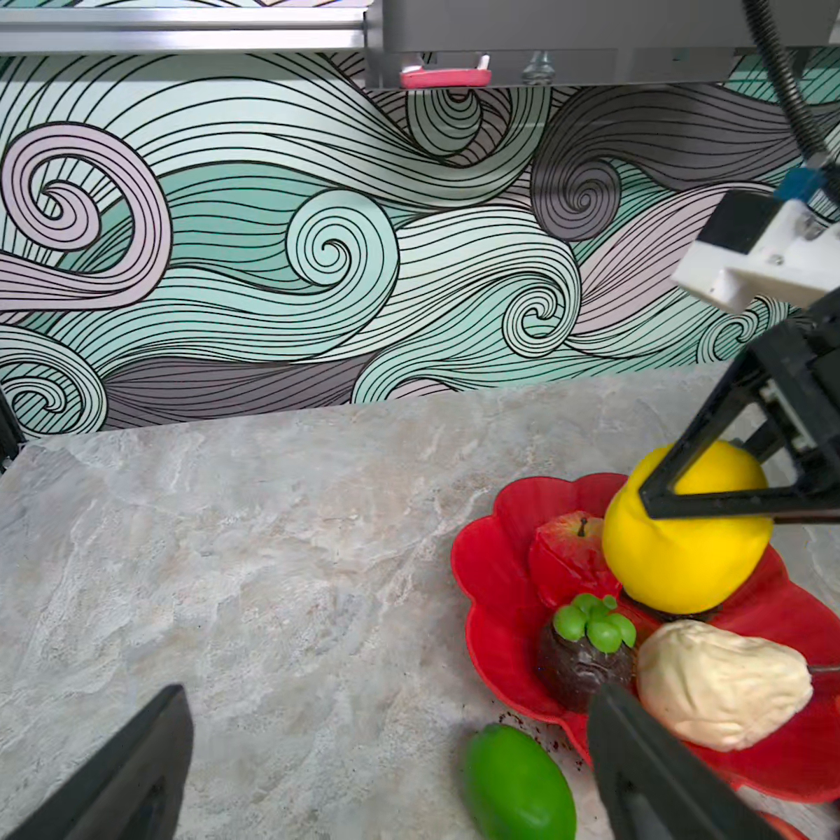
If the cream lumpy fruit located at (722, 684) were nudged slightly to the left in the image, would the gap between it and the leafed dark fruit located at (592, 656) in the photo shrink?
yes

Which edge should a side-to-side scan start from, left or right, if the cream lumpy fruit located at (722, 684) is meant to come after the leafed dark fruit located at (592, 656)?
left

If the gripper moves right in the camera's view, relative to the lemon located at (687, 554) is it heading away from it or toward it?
toward it

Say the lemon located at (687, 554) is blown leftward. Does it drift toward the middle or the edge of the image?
the middle

